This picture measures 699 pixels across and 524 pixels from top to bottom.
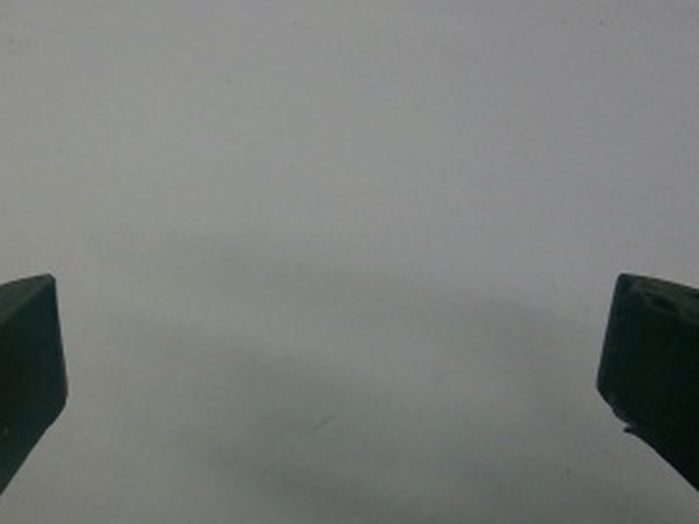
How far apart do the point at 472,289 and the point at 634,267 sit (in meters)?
0.04

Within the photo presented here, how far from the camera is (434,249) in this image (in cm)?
15.0

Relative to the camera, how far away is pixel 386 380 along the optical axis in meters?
0.13

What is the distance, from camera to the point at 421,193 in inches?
6.34

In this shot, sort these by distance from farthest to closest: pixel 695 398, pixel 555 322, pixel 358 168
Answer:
pixel 358 168, pixel 555 322, pixel 695 398

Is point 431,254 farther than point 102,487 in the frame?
Yes

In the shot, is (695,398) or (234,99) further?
(234,99)

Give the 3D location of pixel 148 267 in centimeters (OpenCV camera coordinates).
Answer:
(-5.6, 0.1, 14.7)

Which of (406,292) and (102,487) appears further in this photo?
(406,292)

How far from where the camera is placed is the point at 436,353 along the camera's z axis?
13.4 cm

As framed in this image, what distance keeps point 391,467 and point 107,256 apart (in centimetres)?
9.4

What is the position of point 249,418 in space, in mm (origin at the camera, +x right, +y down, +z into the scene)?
(-23, 36, 124)

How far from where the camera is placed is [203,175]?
16.6 cm

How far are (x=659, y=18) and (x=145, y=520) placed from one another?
22.3cm

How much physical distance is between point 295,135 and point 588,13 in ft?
0.38

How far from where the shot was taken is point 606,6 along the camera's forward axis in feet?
0.69

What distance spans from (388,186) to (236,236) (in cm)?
4.7

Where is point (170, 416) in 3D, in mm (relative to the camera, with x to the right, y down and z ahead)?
(-42, 36, 124)

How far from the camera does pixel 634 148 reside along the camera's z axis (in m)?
0.17

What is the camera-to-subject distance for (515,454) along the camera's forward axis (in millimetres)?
121

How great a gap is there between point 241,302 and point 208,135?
0.214ft

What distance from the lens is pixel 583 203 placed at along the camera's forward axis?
0.16 meters

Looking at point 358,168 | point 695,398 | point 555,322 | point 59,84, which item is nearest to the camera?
point 695,398
